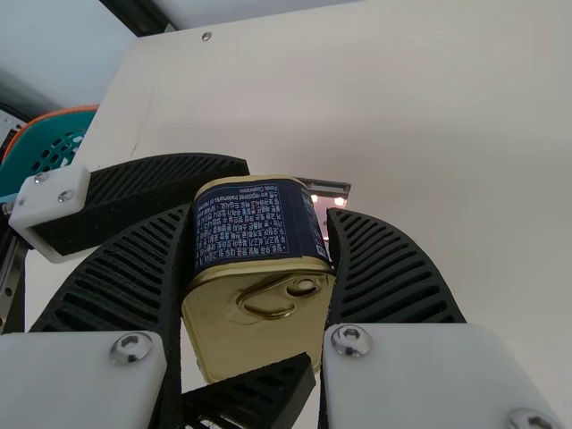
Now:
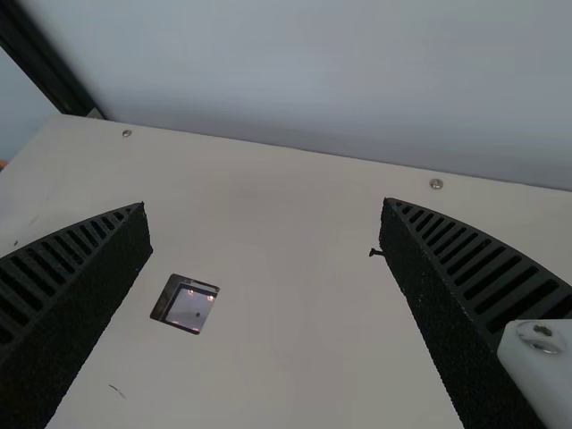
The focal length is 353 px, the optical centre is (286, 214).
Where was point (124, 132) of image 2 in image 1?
[204, 36]
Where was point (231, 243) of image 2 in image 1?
[356, 128]
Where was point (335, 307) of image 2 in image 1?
[527, 185]
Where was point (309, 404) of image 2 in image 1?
[508, 318]
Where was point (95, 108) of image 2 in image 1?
[169, 23]
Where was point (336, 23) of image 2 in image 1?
out of view
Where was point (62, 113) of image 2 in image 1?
[138, 36]
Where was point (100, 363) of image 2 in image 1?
hidden
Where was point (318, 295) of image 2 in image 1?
[496, 173]
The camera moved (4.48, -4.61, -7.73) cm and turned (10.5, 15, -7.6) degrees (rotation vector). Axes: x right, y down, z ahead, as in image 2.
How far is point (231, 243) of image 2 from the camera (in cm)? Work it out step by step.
Same point in image 1: (356, 128)
Lens distortion: small
With the camera's turn undone = (356, 128) rotated by (-10.5, -15, 7.6) degrees = (268, 199)
Shift in y = 199 - 243 = -44 px
Pixels from centre = 199 - 214 = -15 px
Depth = (focal length · move down - pixels from centre · move ahead) / shift = (353 · (-4.61) - (-15) · (-7.73)) / (-44) = (-1627.33 - 115.95) / (-44) = -1743.28 / (-44) = 39.6 cm
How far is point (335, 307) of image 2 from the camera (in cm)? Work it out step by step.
Same point in image 1: (527, 185)
Lens distortion: small
With the camera's turn undone = (527, 185) rotated by (-10.5, -15, 7.6) degrees = (409, 272)
Shift in x = 409 - 335 = 74 px
Pixels from centre = 409 - 286 = 123 px
Depth = (focal length · move right - pixels from centre · move ahead) / shift = (353 · 4.48 - 123 · (-7.73)) / 74 = (1581.44 - (-950.79)) / 74 = 2532.23 / 74 = 34.2 cm
